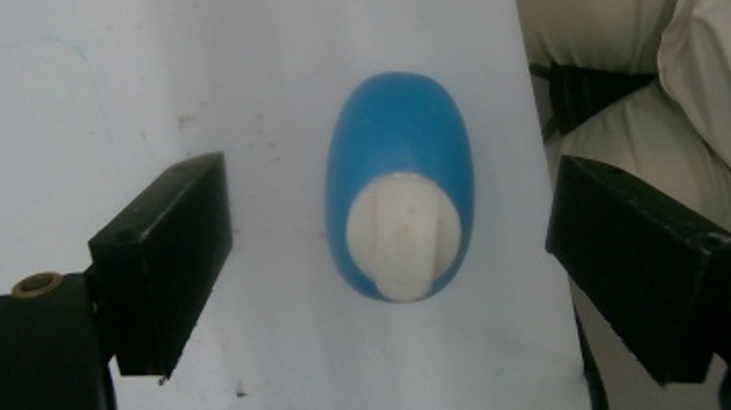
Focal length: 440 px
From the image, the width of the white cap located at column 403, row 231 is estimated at 3 centimeters.
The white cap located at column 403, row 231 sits 12 centimeters from the camera.
